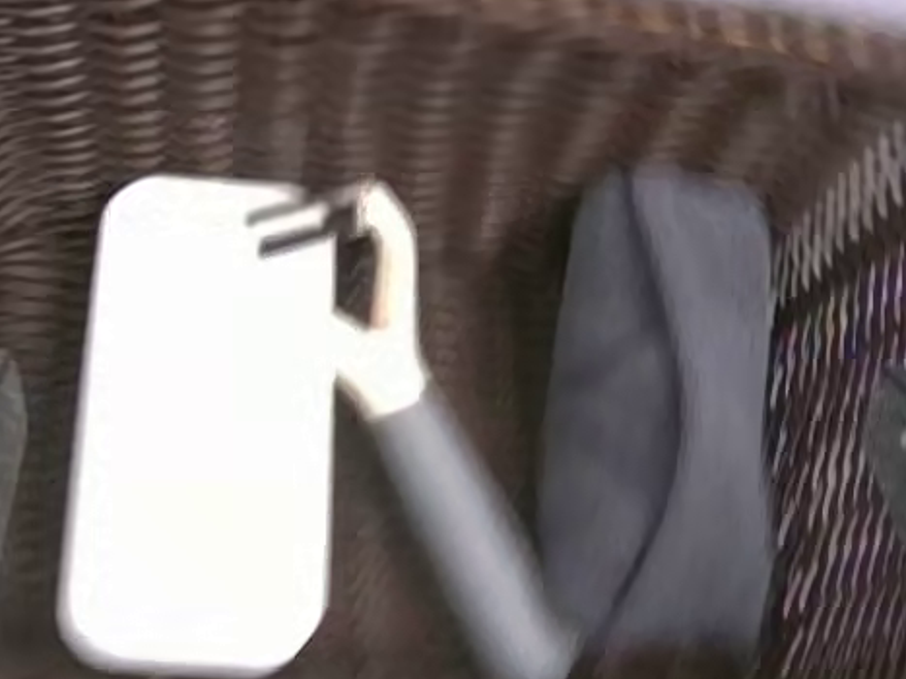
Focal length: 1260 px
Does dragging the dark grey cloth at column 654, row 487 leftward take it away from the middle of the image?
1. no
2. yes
1. no

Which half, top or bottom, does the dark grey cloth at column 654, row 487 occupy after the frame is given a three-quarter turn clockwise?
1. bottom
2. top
2. top

